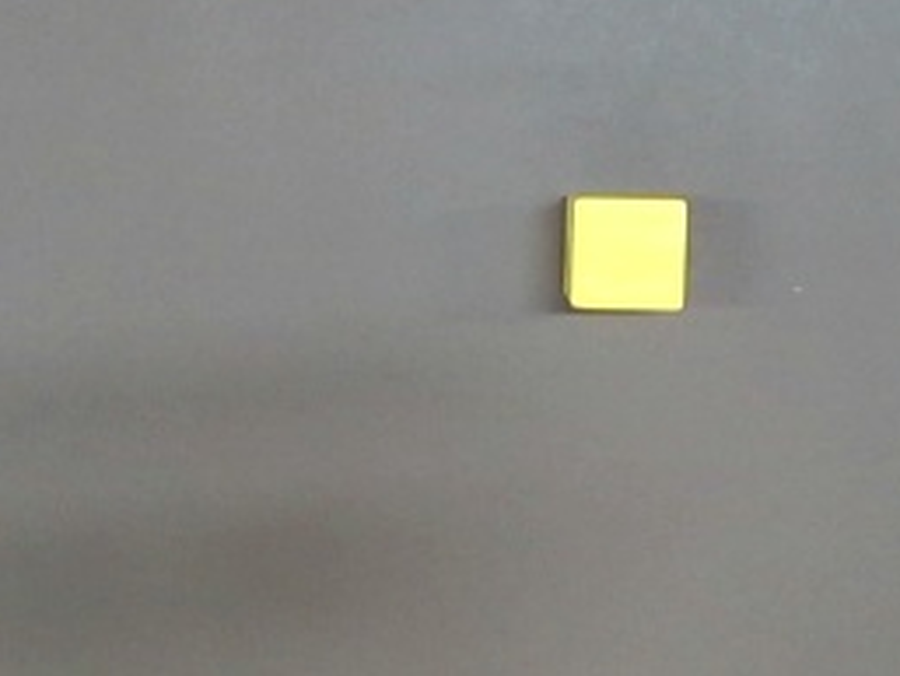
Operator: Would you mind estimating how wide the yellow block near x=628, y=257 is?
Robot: around 5.6 cm
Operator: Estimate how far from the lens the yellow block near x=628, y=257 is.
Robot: around 61.9 cm
